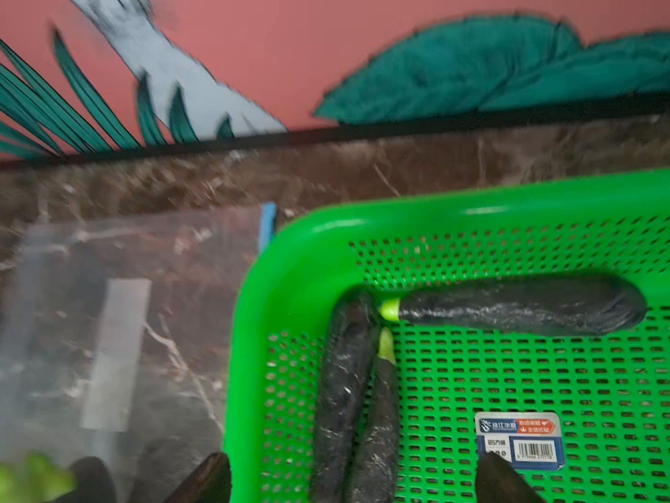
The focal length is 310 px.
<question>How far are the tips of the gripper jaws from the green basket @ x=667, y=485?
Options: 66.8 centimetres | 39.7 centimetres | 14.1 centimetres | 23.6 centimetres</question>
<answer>23.6 centimetres</answer>
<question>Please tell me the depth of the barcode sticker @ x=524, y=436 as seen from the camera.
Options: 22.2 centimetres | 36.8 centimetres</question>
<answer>22.2 centimetres</answer>
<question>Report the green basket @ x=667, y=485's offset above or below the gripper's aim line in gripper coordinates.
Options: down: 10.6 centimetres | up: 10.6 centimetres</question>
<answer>down: 10.6 centimetres</answer>
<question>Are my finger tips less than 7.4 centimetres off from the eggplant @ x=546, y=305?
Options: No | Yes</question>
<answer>No</answer>
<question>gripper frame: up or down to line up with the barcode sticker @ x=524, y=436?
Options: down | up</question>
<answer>down</answer>
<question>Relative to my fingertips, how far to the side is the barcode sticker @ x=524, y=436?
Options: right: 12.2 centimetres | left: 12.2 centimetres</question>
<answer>right: 12.2 centimetres</answer>
